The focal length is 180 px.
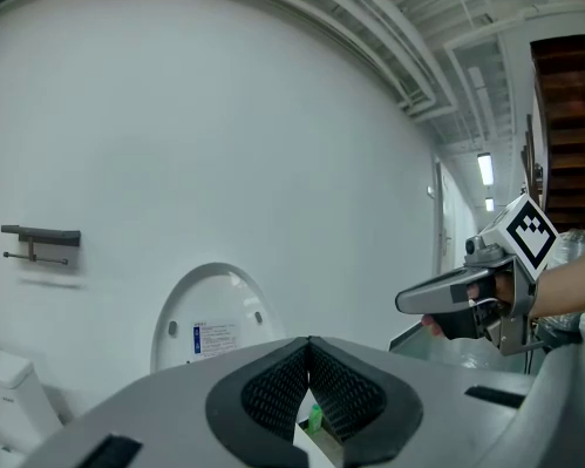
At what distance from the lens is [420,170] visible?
151.0cm

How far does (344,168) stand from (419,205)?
1043mm

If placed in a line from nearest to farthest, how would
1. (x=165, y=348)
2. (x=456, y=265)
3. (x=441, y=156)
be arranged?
1. (x=165, y=348)
2. (x=441, y=156)
3. (x=456, y=265)

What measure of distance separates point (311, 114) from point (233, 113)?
401mm

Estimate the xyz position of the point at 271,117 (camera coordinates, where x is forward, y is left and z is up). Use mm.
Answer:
(714, 99, 511)

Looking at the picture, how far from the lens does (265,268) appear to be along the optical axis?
677mm

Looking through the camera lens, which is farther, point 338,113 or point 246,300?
point 338,113

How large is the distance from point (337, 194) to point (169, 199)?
28.62 inches

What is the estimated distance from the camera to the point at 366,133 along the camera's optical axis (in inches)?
41.47

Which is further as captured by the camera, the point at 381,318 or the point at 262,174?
the point at 381,318

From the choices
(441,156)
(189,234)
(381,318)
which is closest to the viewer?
(189,234)

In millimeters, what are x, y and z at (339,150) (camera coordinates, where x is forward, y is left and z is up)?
(910, -250, 461)

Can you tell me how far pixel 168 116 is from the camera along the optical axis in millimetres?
515

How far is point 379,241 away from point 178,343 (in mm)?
1124

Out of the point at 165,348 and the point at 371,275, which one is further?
the point at 371,275

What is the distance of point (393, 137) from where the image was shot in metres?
1.248

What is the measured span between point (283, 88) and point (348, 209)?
70.2 centimetres

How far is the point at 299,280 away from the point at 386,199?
2.766 feet

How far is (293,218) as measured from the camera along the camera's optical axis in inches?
29.55

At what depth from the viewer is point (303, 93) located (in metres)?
0.807

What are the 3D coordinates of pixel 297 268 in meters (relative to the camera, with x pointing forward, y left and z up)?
(0.745, -0.019, -0.145)

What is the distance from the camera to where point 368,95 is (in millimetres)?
1119

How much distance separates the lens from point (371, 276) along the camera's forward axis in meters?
1.002
